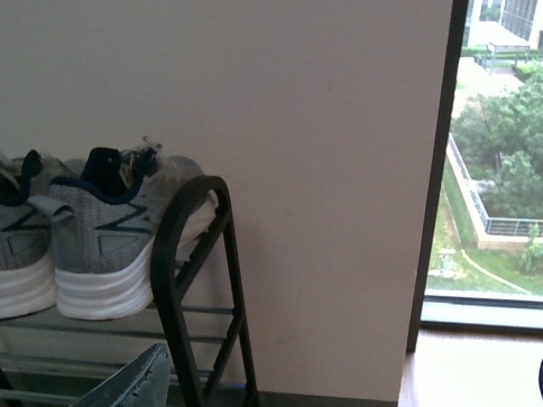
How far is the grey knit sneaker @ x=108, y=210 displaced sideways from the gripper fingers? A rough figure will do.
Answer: Around 18 centimeters left.
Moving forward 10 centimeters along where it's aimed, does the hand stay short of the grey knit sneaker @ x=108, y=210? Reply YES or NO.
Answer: YES
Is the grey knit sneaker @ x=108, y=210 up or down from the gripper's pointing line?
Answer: The gripper should go down.
